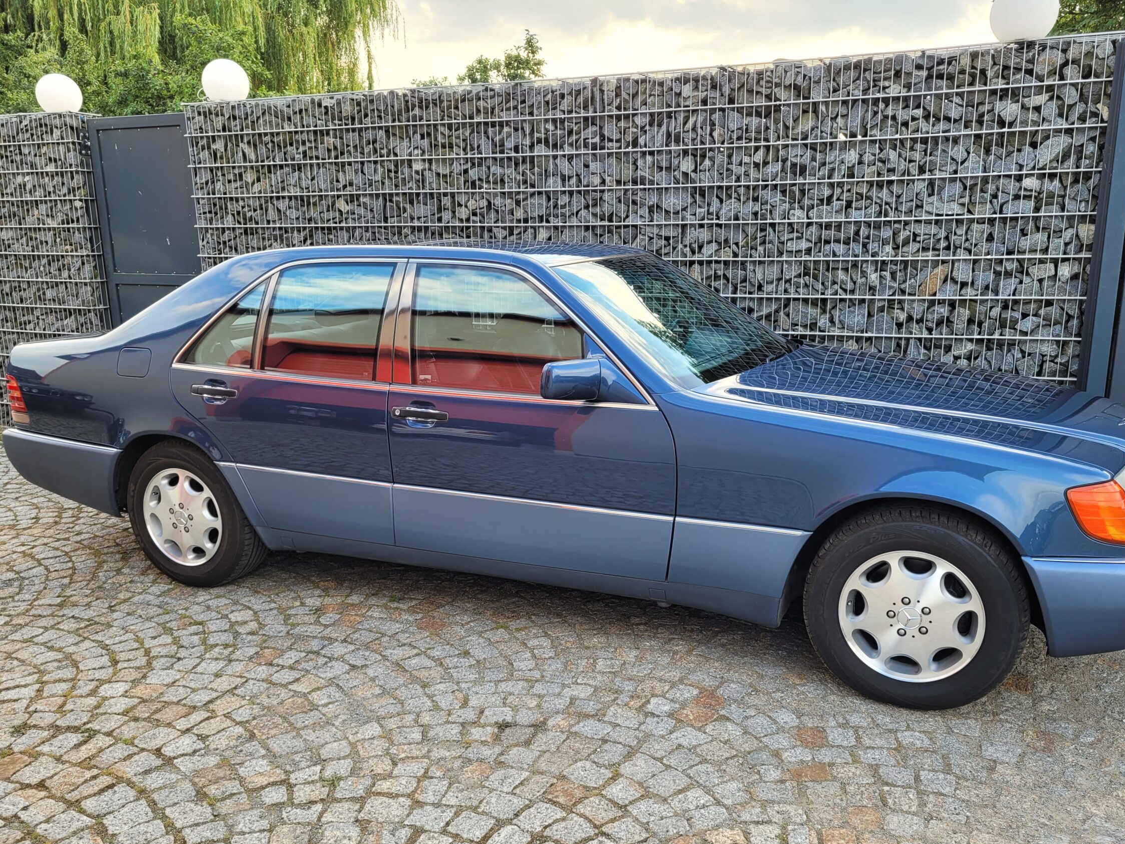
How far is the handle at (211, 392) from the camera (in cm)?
390.6
